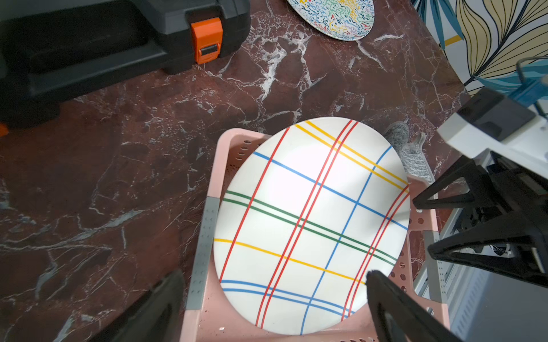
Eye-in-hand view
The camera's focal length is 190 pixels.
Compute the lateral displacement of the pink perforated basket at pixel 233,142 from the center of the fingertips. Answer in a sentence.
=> I need to move sideways to line up with the pink perforated basket at pixel 233,142, and the move is 3.9 cm to the left.
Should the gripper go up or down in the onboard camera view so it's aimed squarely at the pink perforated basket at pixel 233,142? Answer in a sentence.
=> Judging by the wrist camera, the tool tip reaches alignment with the pink perforated basket at pixel 233,142 by moving up.
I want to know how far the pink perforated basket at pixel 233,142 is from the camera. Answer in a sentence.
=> Seen from the camera, the pink perforated basket at pixel 233,142 lies at a depth of 19.0 cm.
